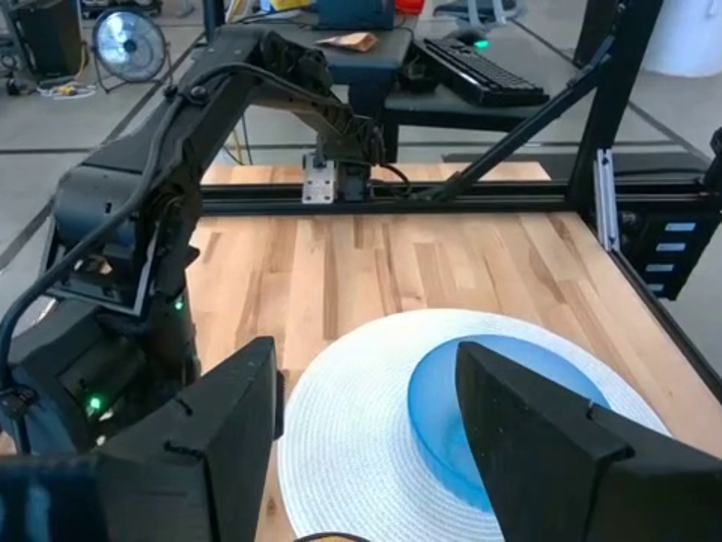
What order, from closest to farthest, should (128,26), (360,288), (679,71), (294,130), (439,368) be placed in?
1. (439,368)
2. (360,288)
3. (294,130)
4. (128,26)
5. (679,71)

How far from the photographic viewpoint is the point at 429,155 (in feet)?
8.581

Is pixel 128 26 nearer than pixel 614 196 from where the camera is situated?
No

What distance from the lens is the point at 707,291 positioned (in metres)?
1.926

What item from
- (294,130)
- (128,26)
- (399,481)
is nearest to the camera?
(399,481)

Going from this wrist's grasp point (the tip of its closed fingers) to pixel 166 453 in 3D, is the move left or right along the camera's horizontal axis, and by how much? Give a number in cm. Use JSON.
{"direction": "left", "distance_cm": 2.6}

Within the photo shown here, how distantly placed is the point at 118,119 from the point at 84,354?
3.506m

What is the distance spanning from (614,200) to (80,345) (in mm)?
729

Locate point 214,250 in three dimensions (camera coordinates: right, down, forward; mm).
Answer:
(-217, -30, 704)

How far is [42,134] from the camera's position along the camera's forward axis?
304.3 centimetres

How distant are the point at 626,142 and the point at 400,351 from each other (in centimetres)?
288.7

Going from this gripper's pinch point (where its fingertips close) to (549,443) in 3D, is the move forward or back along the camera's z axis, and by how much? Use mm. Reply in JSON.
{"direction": "back", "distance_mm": 38}

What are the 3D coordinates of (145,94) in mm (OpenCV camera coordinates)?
(-1659, -1356, 3622)

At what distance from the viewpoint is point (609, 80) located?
0.686 meters

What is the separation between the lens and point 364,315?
605 millimetres

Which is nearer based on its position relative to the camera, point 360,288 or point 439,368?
point 439,368

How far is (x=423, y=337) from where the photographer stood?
57.4 cm

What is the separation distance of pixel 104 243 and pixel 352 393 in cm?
31.1

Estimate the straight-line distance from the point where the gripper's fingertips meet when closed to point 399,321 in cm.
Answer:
48.7

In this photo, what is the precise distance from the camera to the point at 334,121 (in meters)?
0.586

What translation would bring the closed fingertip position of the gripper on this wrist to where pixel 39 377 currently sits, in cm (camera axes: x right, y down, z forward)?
(-16.6, 3.4, 12.6)

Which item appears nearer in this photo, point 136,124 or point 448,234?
point 448,234

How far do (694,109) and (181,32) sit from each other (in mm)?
4118

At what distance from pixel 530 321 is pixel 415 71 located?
2.270 feet

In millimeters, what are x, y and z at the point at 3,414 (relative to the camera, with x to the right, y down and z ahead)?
(-195, 78, 249)

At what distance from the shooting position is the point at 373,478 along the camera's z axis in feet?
1.425

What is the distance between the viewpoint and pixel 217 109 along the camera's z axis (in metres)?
0.341
